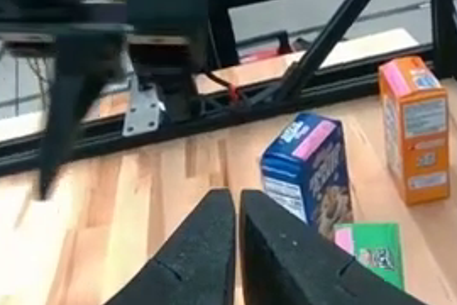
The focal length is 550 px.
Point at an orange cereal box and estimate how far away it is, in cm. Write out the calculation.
Location: (412, 92)
Edges: (409, 58), (423, 200)
Span in the image = √((423 − 409)² + (200 − 58)²) = 143 px
True span ≈ 13.8 cm
Depth = focal length × true span / span in the image = 550 × 13.8 / 143 = 53.1 cm
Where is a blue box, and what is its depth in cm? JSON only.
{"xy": [303, 161], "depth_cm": 44.2}
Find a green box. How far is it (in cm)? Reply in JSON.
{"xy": [368, 239], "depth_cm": 35.0}
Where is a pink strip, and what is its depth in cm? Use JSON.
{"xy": [325, 127], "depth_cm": 47.0}
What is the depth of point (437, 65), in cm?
70.7
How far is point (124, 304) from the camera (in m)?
0.063
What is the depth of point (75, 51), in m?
0.245
